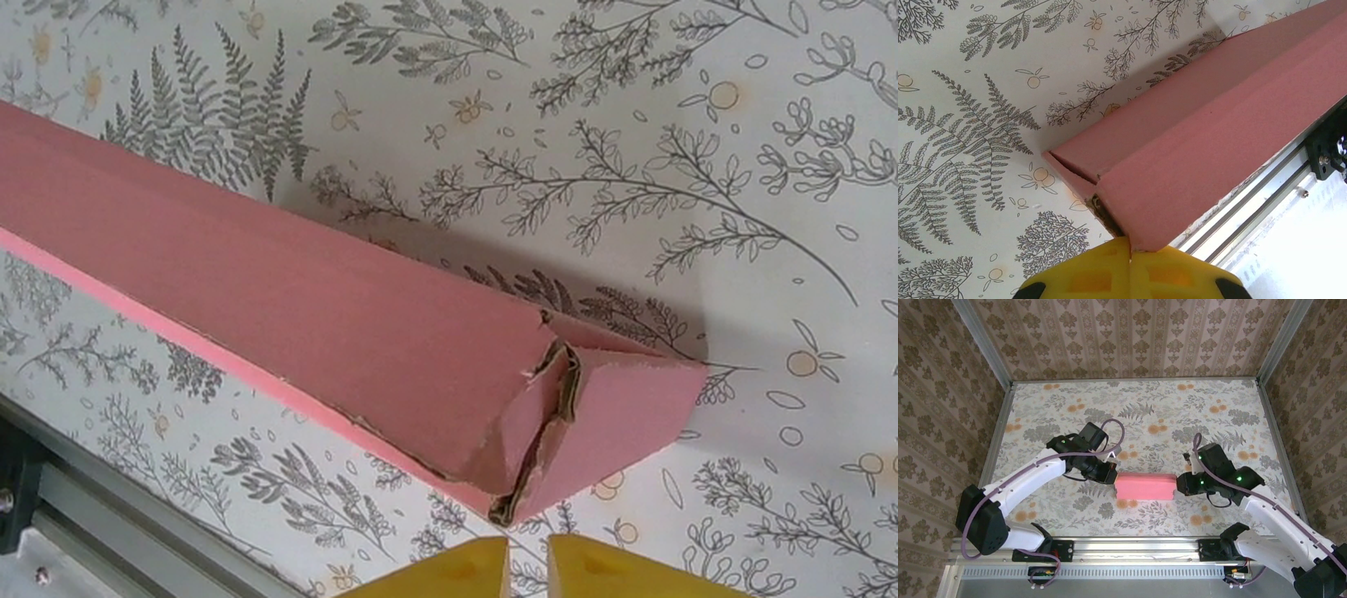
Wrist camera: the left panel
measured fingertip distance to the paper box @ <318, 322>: 0.051m.
